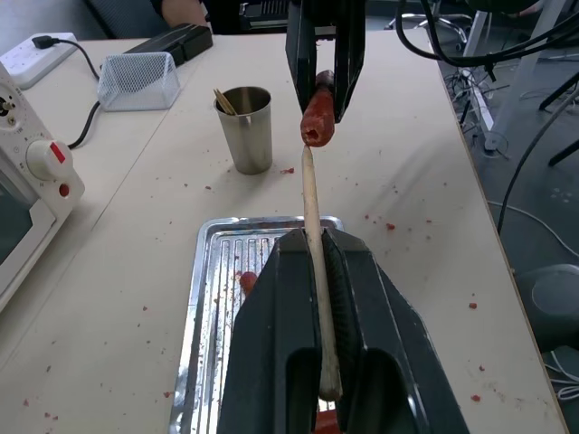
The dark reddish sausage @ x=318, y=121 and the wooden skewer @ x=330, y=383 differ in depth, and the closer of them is the wooden skewer.
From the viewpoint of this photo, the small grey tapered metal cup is 363 mm away.
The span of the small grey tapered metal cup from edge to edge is 49 mm.
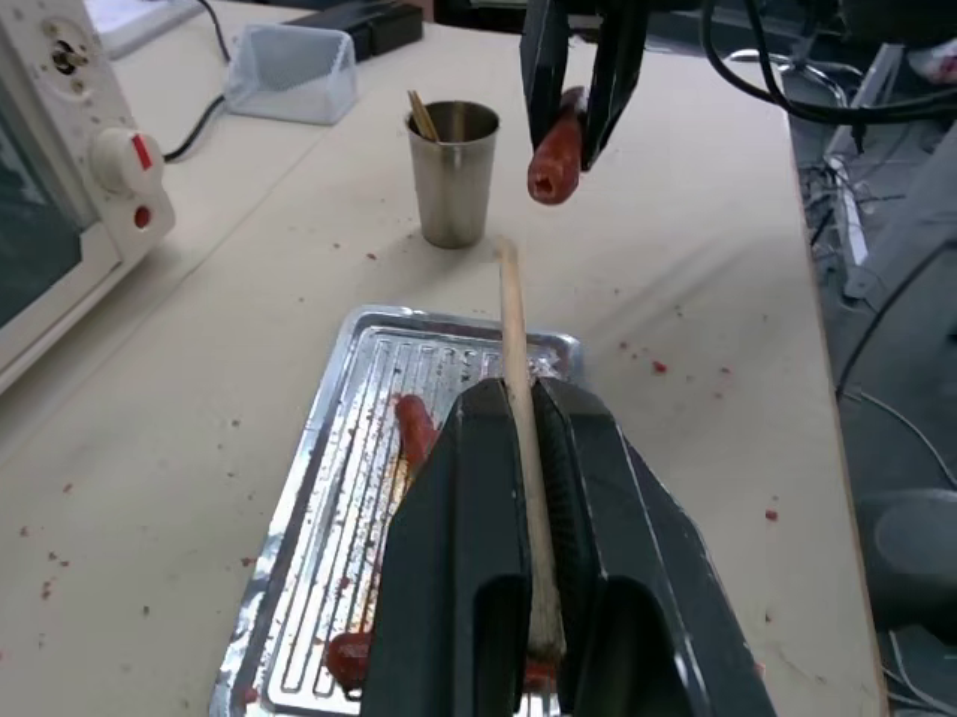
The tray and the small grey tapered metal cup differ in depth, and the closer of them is the tray.
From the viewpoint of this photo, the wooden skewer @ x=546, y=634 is 65 mm away.
